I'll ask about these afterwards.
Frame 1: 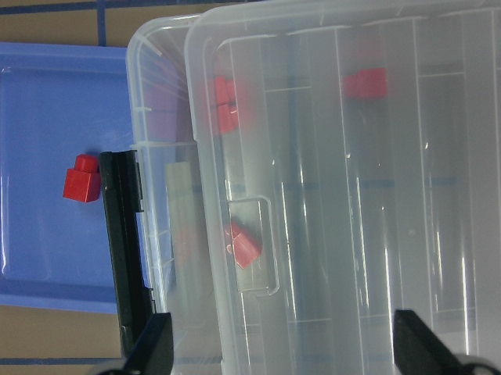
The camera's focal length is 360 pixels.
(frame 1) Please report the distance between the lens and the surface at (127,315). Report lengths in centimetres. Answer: I'd estimate 30.0 cm.
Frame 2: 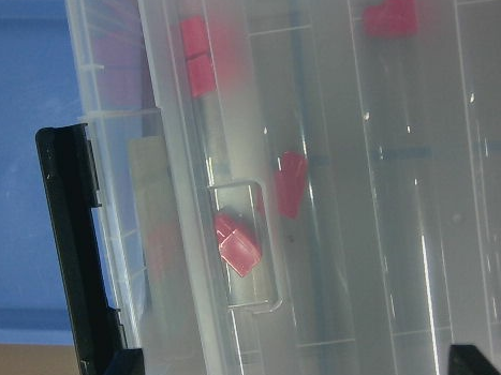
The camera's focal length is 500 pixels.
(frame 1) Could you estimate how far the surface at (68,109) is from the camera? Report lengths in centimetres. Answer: The camera is 46.6 cm from the surface at (68,109).
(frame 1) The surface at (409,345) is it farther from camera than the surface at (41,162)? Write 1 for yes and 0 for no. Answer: 0
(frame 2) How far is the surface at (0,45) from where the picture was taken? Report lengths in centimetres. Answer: About 46.4 cm from the camera.
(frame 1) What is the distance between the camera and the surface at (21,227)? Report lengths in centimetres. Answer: Estimated at 48.5 cm.
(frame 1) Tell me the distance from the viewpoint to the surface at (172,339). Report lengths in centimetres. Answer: 14.4 cm, roughly.
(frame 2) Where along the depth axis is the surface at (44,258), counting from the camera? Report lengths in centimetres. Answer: 49.4 cm.
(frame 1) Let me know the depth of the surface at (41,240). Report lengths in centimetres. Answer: The surface at (41,240) sits about 48.6 cm away.
